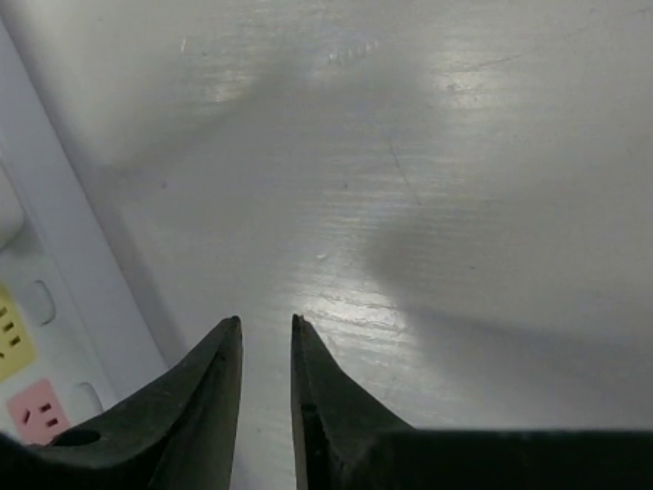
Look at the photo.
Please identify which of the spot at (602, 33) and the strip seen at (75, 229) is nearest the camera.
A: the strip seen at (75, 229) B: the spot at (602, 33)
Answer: B
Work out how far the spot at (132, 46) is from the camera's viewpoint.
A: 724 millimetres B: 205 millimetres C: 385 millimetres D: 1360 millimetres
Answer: B
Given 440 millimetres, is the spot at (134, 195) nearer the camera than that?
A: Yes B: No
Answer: A
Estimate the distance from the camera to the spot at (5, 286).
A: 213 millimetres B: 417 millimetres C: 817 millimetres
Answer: A
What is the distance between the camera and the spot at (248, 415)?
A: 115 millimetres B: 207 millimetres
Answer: B
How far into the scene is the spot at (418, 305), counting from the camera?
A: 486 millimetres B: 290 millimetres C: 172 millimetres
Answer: C
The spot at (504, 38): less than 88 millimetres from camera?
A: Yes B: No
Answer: B
